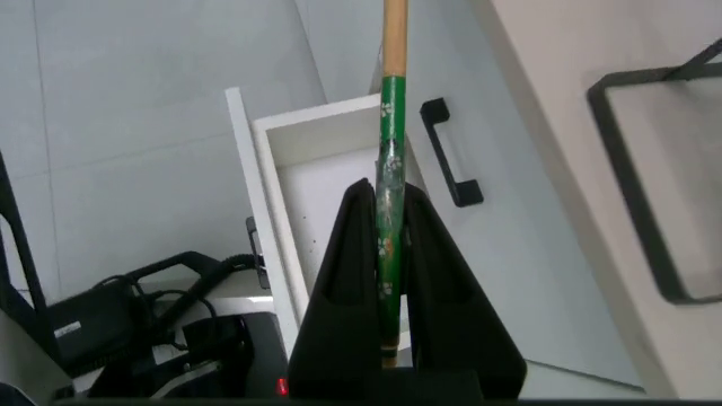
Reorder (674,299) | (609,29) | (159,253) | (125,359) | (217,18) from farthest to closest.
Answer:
(217,18) → (159,253) → (125,359) → (609,29) → (674,299)

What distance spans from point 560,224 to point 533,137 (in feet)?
0.19

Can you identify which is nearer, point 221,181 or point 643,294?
point 643,294

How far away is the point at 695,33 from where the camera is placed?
0.21 meters

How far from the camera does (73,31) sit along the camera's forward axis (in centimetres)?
105.7

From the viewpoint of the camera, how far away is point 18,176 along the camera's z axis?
94.7cm

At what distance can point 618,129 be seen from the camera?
0.584 ft

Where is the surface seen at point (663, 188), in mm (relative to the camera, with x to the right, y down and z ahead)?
(148, -8, 176)

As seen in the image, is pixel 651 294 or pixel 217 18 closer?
pixel 651 294

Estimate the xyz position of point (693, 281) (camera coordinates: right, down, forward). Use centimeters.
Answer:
(14.9, 3.4, 16.1)

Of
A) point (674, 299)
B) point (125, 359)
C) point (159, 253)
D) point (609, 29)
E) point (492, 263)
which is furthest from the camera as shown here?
point (159, 253)

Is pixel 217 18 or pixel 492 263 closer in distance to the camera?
pixel 492 263

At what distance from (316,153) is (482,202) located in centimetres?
33.6

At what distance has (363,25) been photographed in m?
0.49

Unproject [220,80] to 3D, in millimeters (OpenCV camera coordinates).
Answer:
(-391, -352, 1024)

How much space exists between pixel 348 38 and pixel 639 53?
45.9cm

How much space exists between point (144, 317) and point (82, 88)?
0.77m

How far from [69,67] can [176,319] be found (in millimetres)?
867

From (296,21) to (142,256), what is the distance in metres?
0.76

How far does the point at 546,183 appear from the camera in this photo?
8.76 inches

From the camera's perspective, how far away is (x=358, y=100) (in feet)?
1.59

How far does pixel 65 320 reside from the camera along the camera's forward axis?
57.9 cm

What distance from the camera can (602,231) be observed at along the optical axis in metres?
0.17
